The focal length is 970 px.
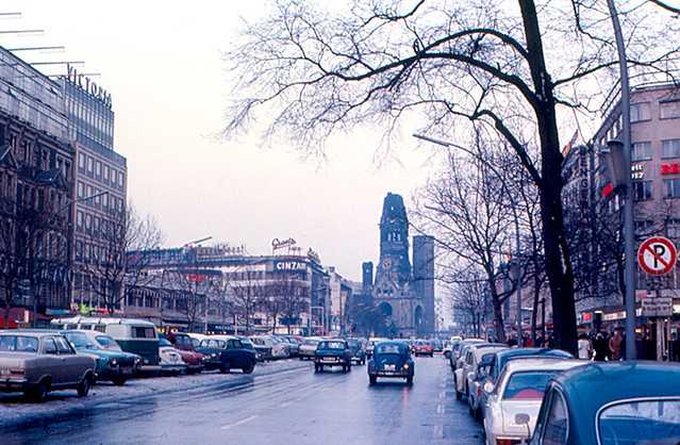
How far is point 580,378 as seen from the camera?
6320mm

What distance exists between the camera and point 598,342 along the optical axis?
31.7m

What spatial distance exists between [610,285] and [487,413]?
143ft

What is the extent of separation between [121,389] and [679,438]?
2568 centimetres

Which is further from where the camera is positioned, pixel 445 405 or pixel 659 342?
pixel 659 342

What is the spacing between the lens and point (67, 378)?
24250mm

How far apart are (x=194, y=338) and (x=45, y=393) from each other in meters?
25.7

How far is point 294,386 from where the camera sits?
112 feet

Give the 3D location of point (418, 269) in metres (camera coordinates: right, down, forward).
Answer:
(3.84, 2.31, 47.16)

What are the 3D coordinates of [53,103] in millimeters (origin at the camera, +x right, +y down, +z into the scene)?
(-23571, -9770, 79688)

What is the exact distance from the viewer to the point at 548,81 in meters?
21.3

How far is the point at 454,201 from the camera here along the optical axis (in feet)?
156

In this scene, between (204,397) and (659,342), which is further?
(659,342)

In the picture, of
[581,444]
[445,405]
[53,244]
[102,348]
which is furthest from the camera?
[53,244]

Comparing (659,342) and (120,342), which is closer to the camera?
(120,342)

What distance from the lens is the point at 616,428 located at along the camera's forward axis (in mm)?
5777

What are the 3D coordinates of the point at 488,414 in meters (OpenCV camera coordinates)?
(1.99, 2.56, 12.91)

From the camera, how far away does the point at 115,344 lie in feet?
107

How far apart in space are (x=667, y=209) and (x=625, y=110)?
37922mm

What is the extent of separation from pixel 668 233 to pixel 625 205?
167 ft

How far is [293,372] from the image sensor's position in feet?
162

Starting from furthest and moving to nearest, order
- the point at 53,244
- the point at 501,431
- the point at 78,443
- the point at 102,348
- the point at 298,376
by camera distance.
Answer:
the point at 53,244 > the point at 298,376 > the point at 102,348 > the point at 78,443 > the point at 501,431

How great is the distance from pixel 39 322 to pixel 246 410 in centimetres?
5113
